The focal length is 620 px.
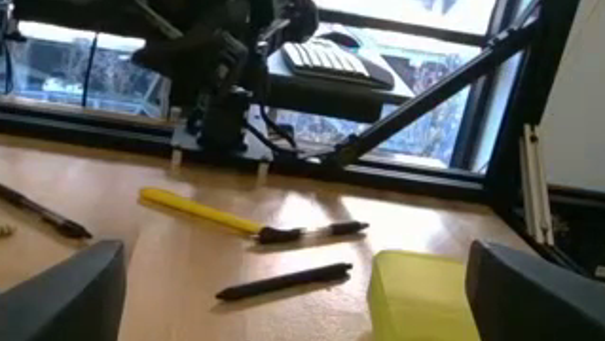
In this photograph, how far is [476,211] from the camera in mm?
809

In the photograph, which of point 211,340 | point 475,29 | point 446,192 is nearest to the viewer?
point 211,340

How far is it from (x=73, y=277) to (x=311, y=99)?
97.3cm

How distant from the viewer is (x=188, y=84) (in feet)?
1.928

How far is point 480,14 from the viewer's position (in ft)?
10.210

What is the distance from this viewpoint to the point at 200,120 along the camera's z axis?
2.629 ft

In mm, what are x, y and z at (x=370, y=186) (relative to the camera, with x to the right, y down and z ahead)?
(84, 21, 810)

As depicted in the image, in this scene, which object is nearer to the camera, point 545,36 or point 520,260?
point 520,260

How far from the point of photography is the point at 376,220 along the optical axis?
706 mm

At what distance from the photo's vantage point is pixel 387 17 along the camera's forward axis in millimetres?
3071

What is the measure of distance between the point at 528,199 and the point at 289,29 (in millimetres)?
402

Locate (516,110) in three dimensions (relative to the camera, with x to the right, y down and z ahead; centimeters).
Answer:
(25.9, -7.4, 78.9)

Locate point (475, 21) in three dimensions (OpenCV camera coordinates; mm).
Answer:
(829, -730, 3118)

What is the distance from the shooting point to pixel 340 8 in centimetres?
304.1

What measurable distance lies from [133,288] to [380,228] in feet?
1.028

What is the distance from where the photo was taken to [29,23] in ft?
3.517

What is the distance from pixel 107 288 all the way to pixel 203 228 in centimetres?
51.1

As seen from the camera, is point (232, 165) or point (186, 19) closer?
point (186, 19)

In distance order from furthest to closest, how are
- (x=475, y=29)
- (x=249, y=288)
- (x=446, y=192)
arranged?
(x=475, y=29)
(x=446, y=192)
(x=249, y=288)

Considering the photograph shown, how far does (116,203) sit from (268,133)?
0.913 ft

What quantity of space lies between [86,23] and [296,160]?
535 millimetres

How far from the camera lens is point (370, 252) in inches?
24.29

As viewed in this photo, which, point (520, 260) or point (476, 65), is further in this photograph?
point (476, 65)
